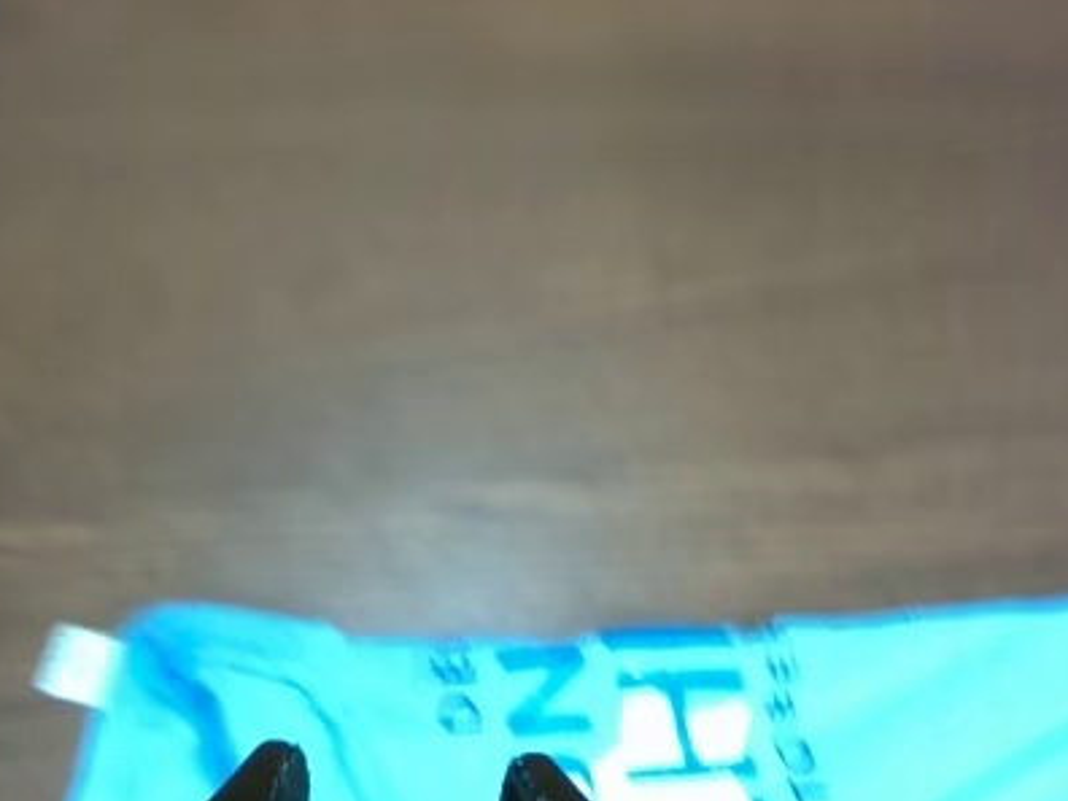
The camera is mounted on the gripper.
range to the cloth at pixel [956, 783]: 357 millimetres
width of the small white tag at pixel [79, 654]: 26 millimetres
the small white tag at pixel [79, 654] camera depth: 337 millimetres
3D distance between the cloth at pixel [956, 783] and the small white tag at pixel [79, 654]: 357 millimetres
